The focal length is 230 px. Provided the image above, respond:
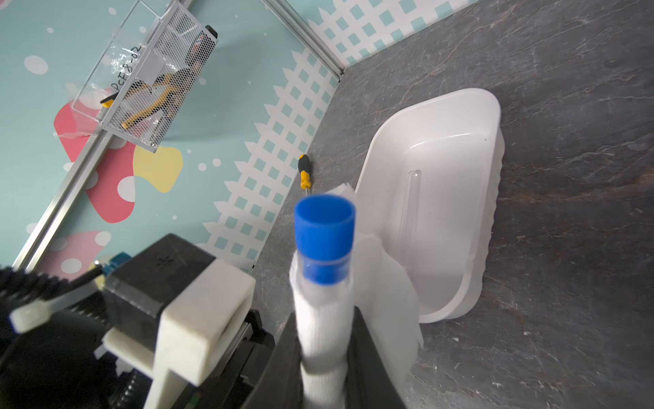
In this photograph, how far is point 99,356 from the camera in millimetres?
132

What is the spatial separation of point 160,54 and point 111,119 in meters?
0.14

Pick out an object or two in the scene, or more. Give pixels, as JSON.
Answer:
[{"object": "test tube", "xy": [324, 247]}]

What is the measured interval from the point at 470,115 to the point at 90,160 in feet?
2.29

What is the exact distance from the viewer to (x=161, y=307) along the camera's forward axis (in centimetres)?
8.0

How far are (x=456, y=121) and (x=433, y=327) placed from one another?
0.24m

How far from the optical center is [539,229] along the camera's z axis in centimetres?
21.8

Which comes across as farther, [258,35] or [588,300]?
[258,35]

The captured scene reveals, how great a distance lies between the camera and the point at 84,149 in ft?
1.54

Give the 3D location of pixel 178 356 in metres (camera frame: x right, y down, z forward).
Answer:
(-0.051, 0.052, 0.081)

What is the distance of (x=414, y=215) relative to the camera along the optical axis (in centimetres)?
32.2

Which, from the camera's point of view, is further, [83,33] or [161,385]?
[83,33]

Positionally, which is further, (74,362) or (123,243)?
(123,243)

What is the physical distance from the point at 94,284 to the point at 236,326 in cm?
6.3

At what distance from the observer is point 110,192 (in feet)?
1.71

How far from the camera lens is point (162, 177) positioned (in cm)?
56.8

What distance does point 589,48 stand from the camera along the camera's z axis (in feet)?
0.81

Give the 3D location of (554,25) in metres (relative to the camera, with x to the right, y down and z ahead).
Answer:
(0.290, -0.199, 0.284)
